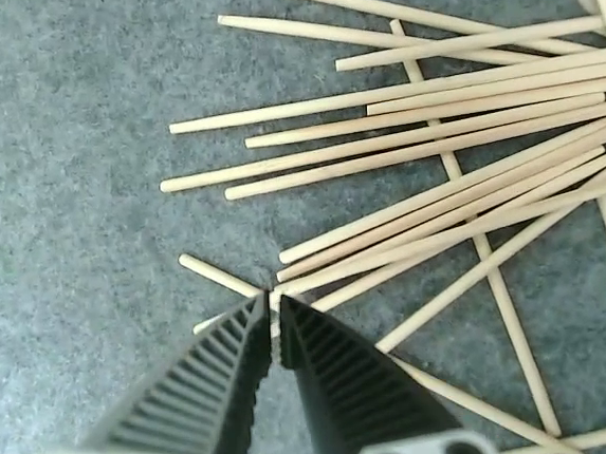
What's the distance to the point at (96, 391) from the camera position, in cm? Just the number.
23.5
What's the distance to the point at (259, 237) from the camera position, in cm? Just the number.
22.3
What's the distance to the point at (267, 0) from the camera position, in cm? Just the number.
22.2
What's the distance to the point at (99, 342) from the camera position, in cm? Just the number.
23.4
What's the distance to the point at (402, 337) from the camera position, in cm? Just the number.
20.9
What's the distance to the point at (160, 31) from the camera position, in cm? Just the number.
22.9
